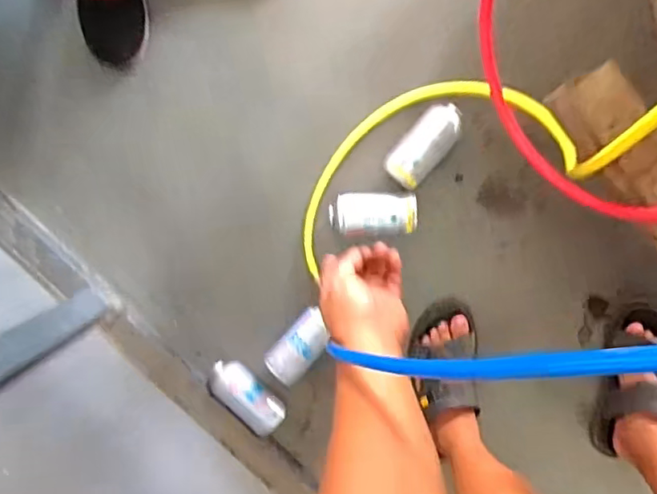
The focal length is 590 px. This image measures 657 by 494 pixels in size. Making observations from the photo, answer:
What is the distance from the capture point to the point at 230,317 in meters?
1.03

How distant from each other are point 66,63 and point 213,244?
1.219ft

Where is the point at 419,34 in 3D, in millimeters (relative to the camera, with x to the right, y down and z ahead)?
(145, -339, 936)

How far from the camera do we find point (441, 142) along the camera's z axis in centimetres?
91.9

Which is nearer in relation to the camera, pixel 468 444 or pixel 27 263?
pixel 468 444

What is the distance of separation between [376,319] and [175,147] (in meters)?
0.58

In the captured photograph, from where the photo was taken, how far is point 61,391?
78.3 centimetres

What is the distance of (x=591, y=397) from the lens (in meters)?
1.02

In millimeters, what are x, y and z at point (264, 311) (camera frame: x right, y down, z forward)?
(-112, 113, 1030)

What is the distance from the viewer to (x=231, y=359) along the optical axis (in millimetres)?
1007

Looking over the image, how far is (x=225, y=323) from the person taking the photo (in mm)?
1025

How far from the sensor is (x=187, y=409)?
97.2cm

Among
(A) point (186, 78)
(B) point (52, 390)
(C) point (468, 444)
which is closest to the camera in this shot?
(B) point (52, 390)

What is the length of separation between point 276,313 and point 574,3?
0.69 m

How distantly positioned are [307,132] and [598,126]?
576mm

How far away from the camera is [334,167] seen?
95.8 cm

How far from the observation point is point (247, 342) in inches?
40.26

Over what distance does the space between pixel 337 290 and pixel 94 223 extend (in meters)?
0.59

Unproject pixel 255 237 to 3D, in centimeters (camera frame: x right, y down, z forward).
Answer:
(-12.8, -1.6, 102.7)

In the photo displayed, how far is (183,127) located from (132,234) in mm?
199

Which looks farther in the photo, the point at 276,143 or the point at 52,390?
the point at 276,143

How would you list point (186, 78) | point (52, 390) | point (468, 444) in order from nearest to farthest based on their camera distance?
point (52, 390) < point (468, 444) < point (186, 78)
